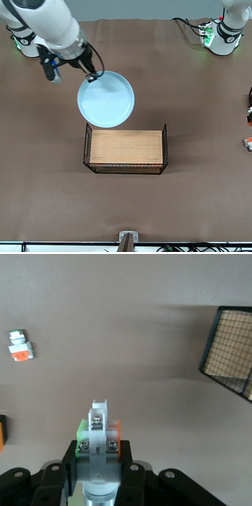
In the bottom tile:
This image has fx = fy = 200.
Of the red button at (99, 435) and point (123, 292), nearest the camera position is the red button at (99, 435).
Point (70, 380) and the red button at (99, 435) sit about 14.4 in from each other.
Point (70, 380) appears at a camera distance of 18.8 in.
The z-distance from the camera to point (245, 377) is 15.3 in.
